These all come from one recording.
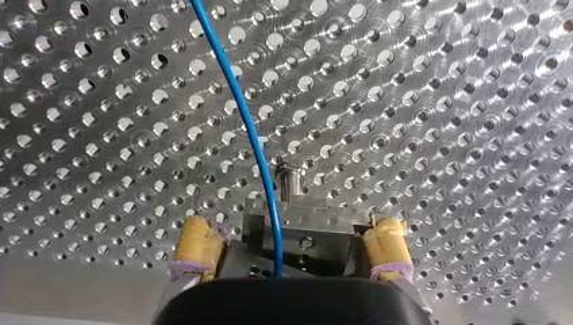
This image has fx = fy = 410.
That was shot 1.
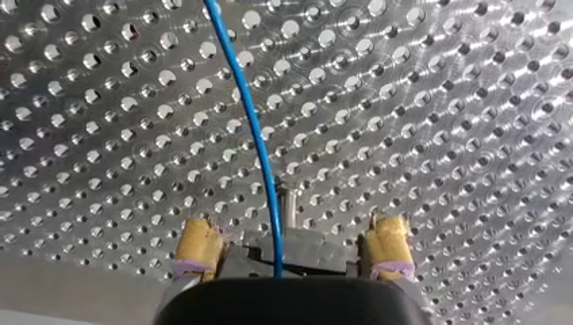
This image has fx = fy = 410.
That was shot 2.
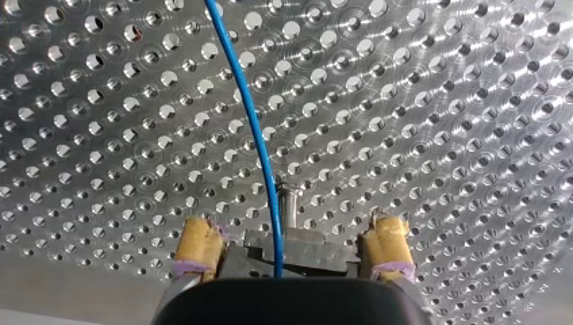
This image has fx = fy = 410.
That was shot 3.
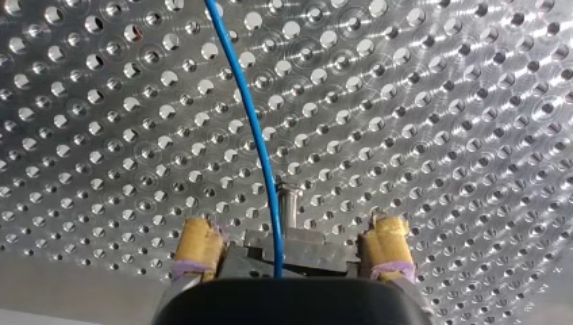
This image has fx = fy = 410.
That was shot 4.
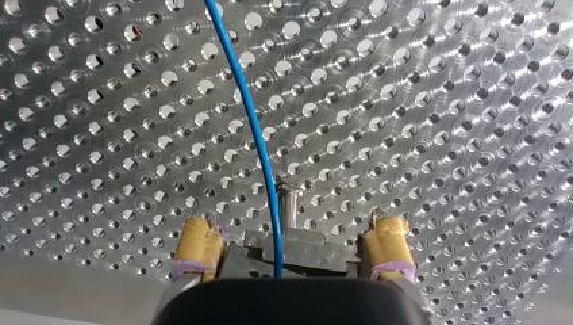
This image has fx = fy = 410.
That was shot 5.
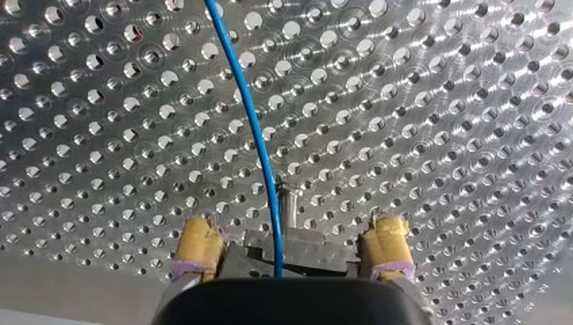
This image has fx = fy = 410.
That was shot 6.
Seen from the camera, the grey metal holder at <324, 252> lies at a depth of 5.4 inches.
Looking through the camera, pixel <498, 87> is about 9.1 inches away.
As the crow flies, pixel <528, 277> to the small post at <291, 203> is 7.7 inches.
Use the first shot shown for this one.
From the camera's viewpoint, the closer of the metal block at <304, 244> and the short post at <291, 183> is the metal block.
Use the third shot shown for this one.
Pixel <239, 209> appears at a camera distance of 10.9 inches.
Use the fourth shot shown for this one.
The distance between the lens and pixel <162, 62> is 8.9 inches.
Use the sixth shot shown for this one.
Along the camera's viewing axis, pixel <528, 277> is 12.0 inches out.
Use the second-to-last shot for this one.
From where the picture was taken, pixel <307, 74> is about 9.0 inches away.
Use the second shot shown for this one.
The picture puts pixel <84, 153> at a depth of 10.1 inches.
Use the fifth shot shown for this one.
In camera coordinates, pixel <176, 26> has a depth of 8.5 inches.
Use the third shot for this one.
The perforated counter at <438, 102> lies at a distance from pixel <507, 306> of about 7.5 inches.
